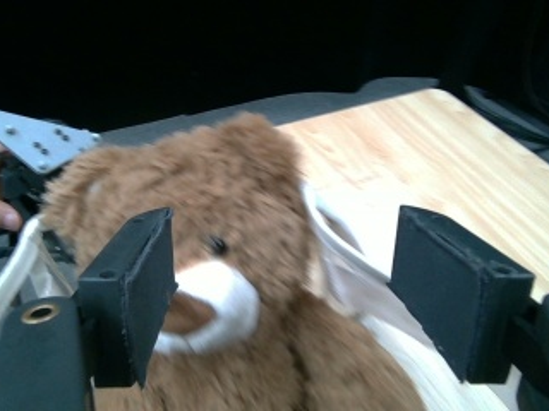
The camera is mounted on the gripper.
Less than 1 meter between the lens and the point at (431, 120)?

yes

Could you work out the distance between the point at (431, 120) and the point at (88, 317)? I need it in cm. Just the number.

60.2

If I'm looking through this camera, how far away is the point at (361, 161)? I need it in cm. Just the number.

52.0

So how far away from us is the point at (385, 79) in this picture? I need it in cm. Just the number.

159.7

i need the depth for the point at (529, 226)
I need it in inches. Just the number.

17.2

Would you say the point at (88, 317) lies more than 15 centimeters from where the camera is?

no

